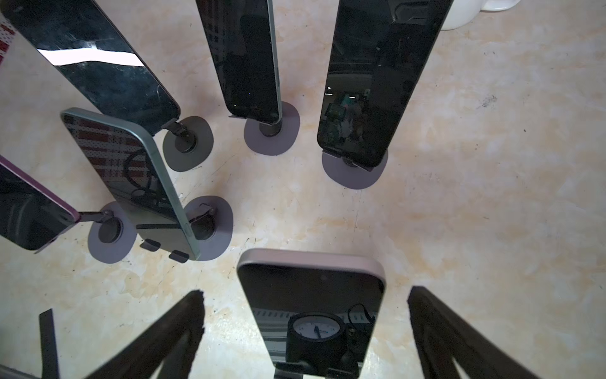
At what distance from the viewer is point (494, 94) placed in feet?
0.90

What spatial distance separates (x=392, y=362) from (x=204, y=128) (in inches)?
14.84

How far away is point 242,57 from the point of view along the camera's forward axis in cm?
20.5

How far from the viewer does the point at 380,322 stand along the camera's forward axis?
236mm

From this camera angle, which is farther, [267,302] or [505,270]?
[505,270]

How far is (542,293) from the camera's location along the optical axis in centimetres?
22.0

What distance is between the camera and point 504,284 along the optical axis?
0.744 ft

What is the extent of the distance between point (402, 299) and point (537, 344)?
13.0 centimetres

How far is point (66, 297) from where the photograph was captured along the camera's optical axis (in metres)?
0.30

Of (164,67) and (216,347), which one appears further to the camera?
(164,67)

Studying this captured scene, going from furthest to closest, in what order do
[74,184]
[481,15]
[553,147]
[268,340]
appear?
[74,184] → [481,15] → [553,147] → [268,340]

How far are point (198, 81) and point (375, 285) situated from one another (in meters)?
0.39

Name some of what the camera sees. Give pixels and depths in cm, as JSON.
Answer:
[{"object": "phone", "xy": [311, 305], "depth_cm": 11.2}]

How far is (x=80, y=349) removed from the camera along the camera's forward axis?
0.28 m

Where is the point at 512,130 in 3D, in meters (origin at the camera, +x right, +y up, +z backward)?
(0.253, 0.063, -0.261)

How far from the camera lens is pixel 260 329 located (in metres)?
0.14

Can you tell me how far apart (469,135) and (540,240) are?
130mm

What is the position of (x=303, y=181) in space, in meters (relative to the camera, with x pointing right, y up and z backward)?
(-0.005, 0.004, -0.288)
